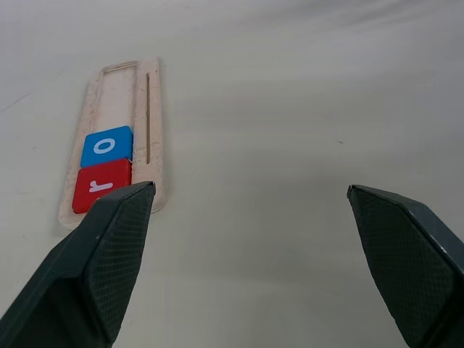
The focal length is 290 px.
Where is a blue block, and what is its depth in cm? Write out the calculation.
Pixel: (109, 145)
Endpoints: (82, 150), (132, 142)
Size in the image = sqrt((132 - 82)**2 + (150 - 142)**2) = 51 px
True size ~ 3.6 cm
Distance = focal length * true size / size in the image = 290 * 3.6 / 51 = 20.5 cm
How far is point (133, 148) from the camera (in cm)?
20.6
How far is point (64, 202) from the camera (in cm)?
19.0
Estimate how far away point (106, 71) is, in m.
0.293
